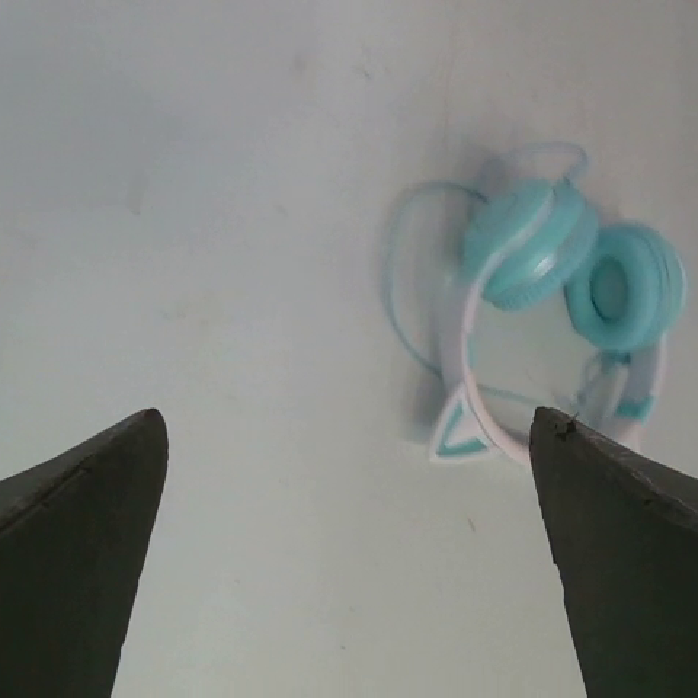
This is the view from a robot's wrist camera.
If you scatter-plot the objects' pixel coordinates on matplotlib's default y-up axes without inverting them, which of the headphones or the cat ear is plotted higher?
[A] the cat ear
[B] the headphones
A
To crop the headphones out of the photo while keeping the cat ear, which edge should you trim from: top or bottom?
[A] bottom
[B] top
B
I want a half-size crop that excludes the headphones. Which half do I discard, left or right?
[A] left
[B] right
B
